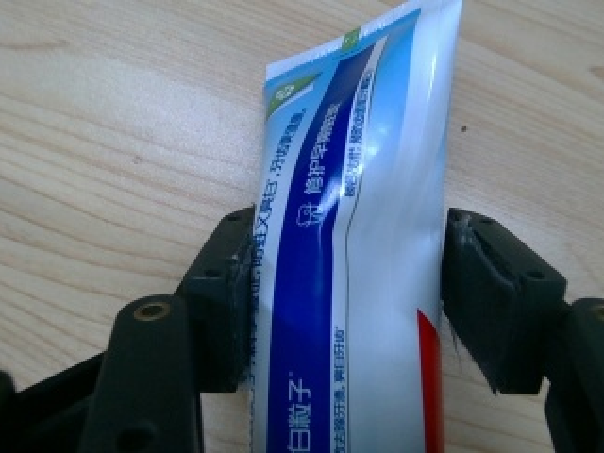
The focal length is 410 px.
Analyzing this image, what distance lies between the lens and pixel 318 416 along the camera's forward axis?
7.0 centimetres

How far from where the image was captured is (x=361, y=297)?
76 mm

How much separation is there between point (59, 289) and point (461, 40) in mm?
139

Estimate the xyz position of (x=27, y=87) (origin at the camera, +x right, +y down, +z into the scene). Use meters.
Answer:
(-0.078, -0.039, 0.119)

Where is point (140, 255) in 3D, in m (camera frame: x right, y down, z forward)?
(-0.042, 0.008, 0.109)

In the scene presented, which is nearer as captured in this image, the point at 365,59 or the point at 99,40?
the point at 365,59

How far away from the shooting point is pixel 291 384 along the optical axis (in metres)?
0.072

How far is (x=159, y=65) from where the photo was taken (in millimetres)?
123

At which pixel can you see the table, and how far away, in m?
[65,121], 0.117 m

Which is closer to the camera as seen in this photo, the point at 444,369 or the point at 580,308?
the point at 580,308

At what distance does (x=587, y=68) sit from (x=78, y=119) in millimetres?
160

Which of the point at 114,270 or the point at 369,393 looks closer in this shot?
the point at 369,393

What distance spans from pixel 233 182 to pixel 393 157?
0.051 meters

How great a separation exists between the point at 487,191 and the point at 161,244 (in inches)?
3.69

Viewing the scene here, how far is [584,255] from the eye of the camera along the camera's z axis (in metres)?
0.115

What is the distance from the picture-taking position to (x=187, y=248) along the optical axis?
0.362 ft

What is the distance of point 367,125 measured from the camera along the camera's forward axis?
0.083 meters

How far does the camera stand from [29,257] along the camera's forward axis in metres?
0.108
